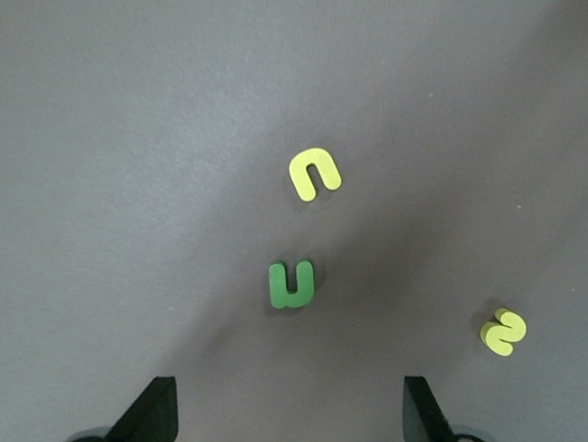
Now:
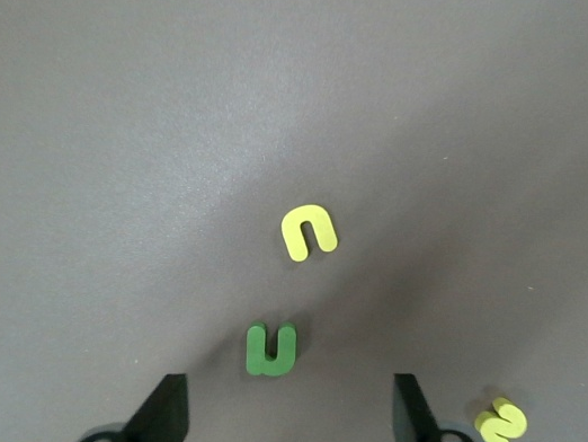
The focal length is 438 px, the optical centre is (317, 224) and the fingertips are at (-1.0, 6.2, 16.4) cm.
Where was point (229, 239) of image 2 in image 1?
[242, 188]
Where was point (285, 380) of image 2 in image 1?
[307, 311]
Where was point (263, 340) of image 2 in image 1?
[283, 276]
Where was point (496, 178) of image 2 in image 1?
[479, 109]
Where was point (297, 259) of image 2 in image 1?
[307, 199]
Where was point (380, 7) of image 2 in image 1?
out of view
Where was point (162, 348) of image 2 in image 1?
[193, 293]
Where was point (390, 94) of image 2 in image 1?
[375, 40]
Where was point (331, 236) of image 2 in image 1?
[335, 175]
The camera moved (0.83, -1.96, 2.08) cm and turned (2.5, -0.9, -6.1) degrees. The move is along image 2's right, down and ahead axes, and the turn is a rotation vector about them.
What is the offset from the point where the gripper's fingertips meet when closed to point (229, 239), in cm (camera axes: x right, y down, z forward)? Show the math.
In image 1: (242, 188)
Lens distortion: small
Without the rotation = (242, 188) rotated by (-2.5, 0.9, 6.1) degrees = (252, 200)
Parallax in y = 200 − 239 = -39 px
Pixels from centre = 200 − 224 = -24 px
Depth = (focal length × move down − pixels from centre × move ahead) / parallax = (438 × (-1.96) − (-24) × 2.08) / (-39) = (-858.48 − (-49.92)) / (-39) = -808.56 / (-39) = 20.7 cm
Right of the camera = (x − centre x) × depth / focal length = (229 − 317) × 20.7 / 438 = -4.2 cm
Down from the camera = (y − centre y) × depth / focal length = (239 − 224) × 20.7 / 438 = 0.7 cm
Offset = (right, down, depth) − fingertips = (-4.2, 0.7, 20.7) − (-1.0, 6.2, 16.4) = (-3.2, -5.5, 4.3) cm
Between the fingers? no
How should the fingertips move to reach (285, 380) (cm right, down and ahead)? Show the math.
In image 1: (307, 311)
Lens distortion: small
Without the rotation = (307, 311) rotated by (-2.5, 0.9, 6.1) degrees = (304, 330)
Parallax in y = 330 − 380 = -50 px
Pixels from centre = 330 − 224 = 106 px
Depth = (focal length × move down − pixels from centre × move ahead) / parallax = (438 × (-1.96) − 106 × 2.08) / (-50) = (-858.48 − 220.48) / (-50) = -1078.96 / (-50) = 21.6 cm
Right of the camera = (x − centre x) × depth / focal length = (285 − 317) × 21.6 / 438 = -1.6 cm
Down from the camera = (y − centre y) × depth / focal length = (380 − 224) × 21.6 / 438 = 7.7 cm
Offset = (right, down, depth) − fingertips = (-1.6, 7.7, 21.6) − (-1.0, 6.2, 16.4) = (-0.6, 1.5, 5.2) cm
Between the fingers? no
